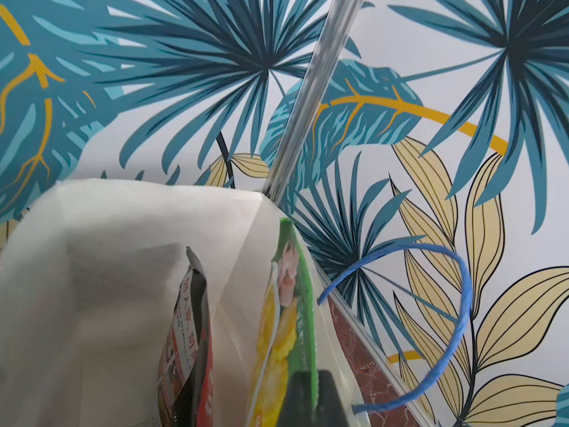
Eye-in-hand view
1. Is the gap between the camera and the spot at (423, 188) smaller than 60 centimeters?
Yes.
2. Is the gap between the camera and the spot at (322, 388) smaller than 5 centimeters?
No.
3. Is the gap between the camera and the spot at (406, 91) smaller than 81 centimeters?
Yes.
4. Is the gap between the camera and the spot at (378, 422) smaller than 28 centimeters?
No.
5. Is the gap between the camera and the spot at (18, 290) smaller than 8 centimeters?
No.
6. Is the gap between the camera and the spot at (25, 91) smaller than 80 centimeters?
Yes.
